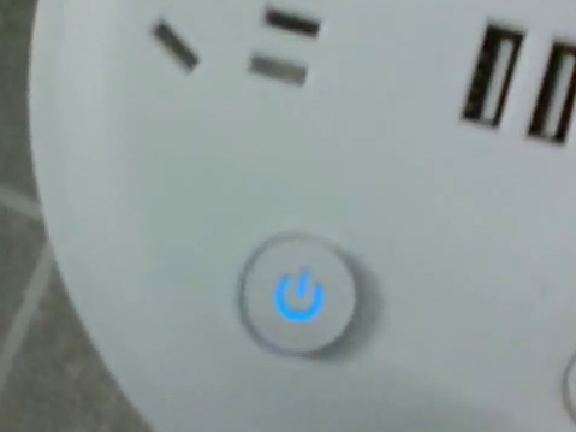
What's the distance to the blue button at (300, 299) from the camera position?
14.6 cm, roughly.
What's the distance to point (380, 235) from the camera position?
14.8 cm, roughly.
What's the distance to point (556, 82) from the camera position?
14.9 cm, roughly.
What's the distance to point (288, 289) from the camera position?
14.6 cm, roughly.
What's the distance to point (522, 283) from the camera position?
14.8 cm, roughly.
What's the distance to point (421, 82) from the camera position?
14.9 cm, roughly.
